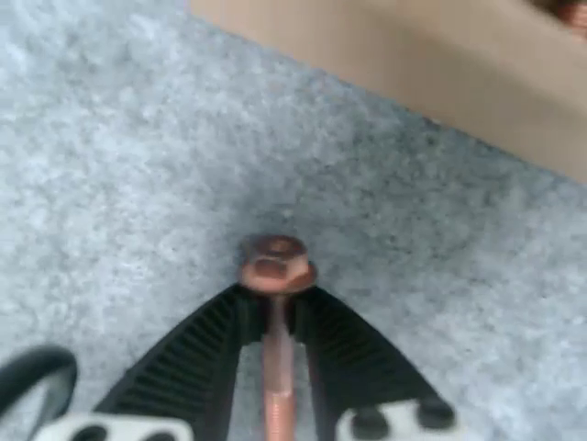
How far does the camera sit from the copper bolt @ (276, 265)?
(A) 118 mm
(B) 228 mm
A
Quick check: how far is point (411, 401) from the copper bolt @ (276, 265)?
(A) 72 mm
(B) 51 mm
B
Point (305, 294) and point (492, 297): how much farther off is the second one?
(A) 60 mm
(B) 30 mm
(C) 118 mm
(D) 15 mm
B
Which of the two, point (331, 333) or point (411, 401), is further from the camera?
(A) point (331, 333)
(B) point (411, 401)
A
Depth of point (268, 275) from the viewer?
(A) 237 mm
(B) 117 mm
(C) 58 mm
B
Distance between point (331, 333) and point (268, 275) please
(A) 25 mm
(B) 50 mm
A
